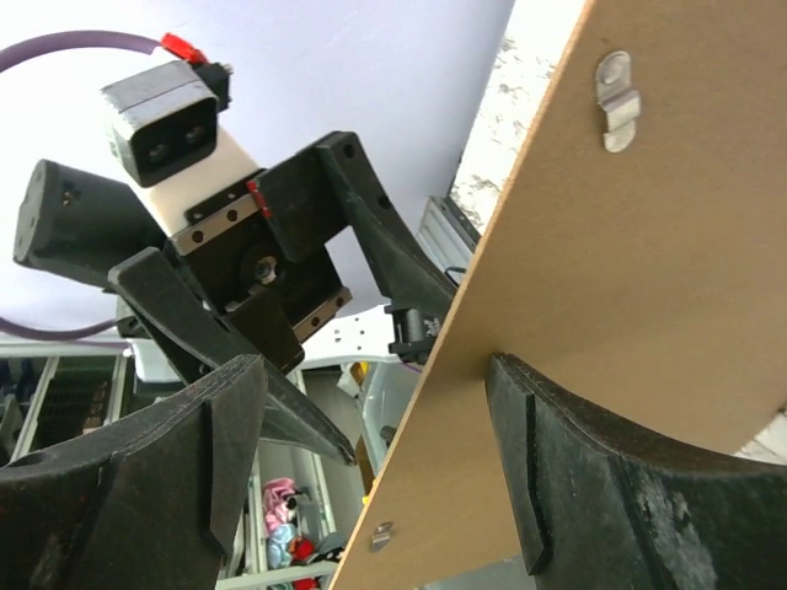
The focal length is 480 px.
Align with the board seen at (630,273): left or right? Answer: right
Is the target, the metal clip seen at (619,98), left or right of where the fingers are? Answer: right
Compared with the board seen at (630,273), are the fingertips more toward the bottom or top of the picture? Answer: bottom
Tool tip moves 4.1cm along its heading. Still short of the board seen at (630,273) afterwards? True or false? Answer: false
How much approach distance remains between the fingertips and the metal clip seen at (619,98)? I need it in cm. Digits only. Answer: 1.8
